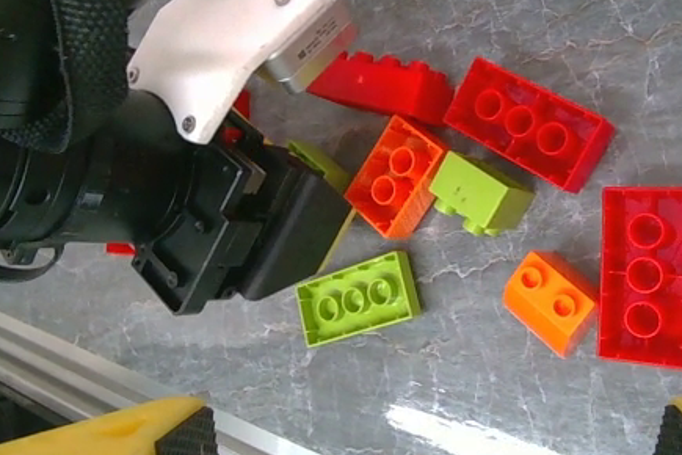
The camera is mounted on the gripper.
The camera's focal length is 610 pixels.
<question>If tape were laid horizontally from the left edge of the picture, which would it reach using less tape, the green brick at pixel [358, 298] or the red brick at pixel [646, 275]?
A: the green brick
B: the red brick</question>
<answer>A: the green brick</answer>
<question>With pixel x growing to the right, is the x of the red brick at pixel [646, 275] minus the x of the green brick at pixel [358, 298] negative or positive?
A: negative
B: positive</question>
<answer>B: positive</answer>
